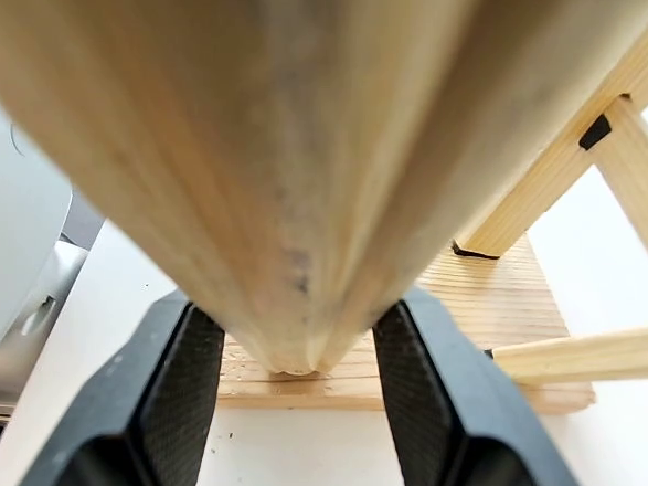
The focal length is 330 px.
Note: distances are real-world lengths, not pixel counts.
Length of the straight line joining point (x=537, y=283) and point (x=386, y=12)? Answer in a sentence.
As the crow flies, point (x=537, y=283) to point (x=386, y=12) is 26 cm.
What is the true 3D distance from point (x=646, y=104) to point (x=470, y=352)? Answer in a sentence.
The 3D distance between point (x=646, y=104) and point (x=470, y=352) comes to 19 cm.
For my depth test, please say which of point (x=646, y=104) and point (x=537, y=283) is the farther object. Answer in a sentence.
Of point (x=646, y=104) and point (x=537, y=283), the camera is farther from point (x=537, y=283).
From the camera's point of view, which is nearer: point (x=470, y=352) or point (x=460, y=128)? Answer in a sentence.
Of point (x=460, y=128) and point (x=470, y=352), the one nearer the lens is point (x=460, y=128).
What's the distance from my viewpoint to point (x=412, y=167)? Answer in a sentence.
The camera sees point (x=412, y=167) at a depth of 4 cm.
